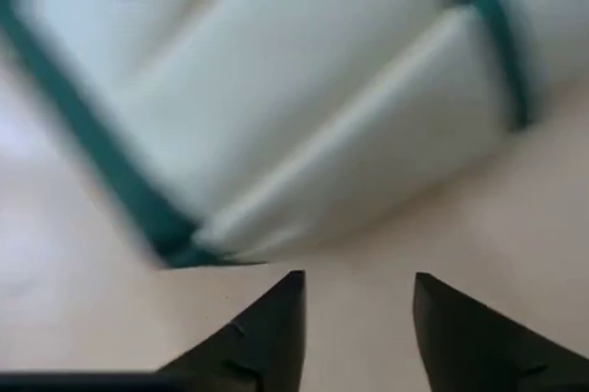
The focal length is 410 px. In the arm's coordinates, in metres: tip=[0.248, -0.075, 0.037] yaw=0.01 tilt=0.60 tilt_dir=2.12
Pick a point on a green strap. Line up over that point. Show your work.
Green strap: pixel (511, 51)
Spot straight below the gripper: (396, 289)
Gap right in the picture ≈ 0.040 m
Gap up in the picture ≈ 0.056 m
Picture right, in the arm's axes = (cos(yaw), sin(yaw)) = (cos(0.01), sin(0.01)) = (1.000, 0.010)
Picture up, in the arm's axes = (-sin(yaw), cos(yaw)) = (-0.010, 1.000)
Move = gap right × picture right + gap up × picture up = 0.040 × (1.000, 0.010) + 0.056 × (-0.010, 1.000) = (0.039, 0.056) m
Goal = tip + move = (0.248, -0.075) + (0.039, 0.056) = (0.287, -0.019) m
Length of the move = √(0.039² + 0.056²) = 0.068 m
Lined up already (within 0.02 m)? 0.068 ≥ 0.02, so no
